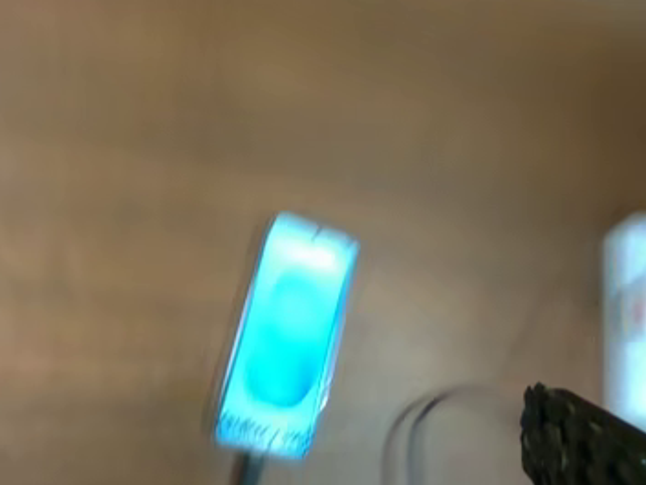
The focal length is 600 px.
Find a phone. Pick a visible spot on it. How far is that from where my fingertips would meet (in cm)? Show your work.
Where the fingertips would meet: at (253, 414), depth ≈ 9.5 cm
Phone: at (277, 383), depth ≈ 39.7 cm
Forward = object depth - fingertip depth = 39.7 - 9.5 = 30.2 cm
Right of the fingertips ≈ 1.3 cm
Down from the fingertips ≈ 8.6 cm
Total distance = sqrt(forward^2 + right^2 + down^2) = sqrt(30.2^2 + 1.3^2 + 8.6^2) = 31.4 cm
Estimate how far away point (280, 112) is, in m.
0.433
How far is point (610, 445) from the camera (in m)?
0.077
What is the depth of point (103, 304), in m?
0.360
